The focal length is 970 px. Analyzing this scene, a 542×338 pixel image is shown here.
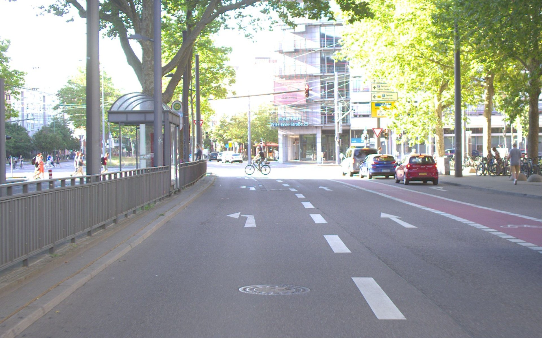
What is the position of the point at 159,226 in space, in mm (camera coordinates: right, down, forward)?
(-2153, 1179, 18887)

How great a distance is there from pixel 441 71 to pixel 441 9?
23.7 ft

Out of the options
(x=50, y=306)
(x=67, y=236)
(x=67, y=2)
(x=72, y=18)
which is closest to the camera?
(x=50, y=306)

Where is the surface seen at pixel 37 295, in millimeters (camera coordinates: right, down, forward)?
(-2317, 1289, 9653)

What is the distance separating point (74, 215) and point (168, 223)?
6.69 metres

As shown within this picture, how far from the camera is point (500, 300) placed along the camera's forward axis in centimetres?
1029

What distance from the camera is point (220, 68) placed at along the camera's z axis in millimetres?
57884

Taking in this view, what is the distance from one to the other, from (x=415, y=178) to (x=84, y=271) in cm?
3549

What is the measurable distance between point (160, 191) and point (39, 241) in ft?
43.1

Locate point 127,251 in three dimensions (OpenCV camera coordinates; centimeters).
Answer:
(-209, 126, 1426)

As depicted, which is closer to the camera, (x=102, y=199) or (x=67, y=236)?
(x=67, y=236)

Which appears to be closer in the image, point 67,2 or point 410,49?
point 67,2

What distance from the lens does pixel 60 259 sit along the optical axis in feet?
39.5

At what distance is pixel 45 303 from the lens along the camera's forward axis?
9.07m

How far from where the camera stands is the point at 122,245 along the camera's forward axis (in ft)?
49.0

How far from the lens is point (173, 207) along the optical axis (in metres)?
24.6

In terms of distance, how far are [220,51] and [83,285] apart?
156ft

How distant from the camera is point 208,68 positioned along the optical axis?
189 ft

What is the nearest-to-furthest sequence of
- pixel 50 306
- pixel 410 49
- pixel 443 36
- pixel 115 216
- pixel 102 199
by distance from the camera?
pixel 50 306 → pixel 102 199 → pixel 115 216 → pixel 443 36 → pixel 410 49

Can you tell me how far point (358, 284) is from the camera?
37.1 ft

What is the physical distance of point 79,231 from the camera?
13677 mm

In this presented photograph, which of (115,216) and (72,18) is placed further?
(72,18)

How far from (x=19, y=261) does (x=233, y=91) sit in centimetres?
4707
